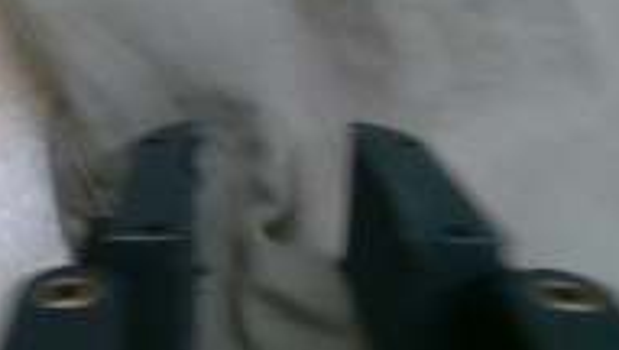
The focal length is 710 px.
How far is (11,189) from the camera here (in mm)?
111

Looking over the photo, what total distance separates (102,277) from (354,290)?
38 millimetres

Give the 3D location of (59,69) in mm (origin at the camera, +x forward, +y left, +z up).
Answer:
(103, 38, 16)

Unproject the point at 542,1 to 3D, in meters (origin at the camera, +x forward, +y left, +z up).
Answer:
(0.143, -0.045, 0.034)

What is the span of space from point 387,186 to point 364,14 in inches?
1.91

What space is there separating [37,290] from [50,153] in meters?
0.041

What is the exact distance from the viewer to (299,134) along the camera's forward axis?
0.111 metres

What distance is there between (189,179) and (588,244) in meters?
0.066

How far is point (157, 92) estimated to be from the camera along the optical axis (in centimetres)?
10.7

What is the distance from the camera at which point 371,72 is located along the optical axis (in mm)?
123

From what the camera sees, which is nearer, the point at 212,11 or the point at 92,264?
the point at 92,264

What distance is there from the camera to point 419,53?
0.415ft

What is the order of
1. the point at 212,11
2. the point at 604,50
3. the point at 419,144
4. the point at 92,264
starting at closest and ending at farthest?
the point at 92,264 → the point at 419,144 → the point at 212,11 → the point at 604,50

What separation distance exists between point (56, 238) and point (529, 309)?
7.1 cm

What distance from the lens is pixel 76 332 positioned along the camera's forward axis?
0.063 metres

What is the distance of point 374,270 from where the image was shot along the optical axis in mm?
90

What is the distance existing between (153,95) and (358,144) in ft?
0.107

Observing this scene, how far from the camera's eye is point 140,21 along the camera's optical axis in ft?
0.369

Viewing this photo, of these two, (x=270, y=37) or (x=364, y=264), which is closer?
(x=364, y=264)

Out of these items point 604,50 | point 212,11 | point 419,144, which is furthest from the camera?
point 604,50

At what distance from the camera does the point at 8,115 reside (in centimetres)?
11.4

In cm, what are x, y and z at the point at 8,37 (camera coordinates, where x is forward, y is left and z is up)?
(11.5, 5.2, 2.4)

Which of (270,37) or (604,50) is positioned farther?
(604,50)
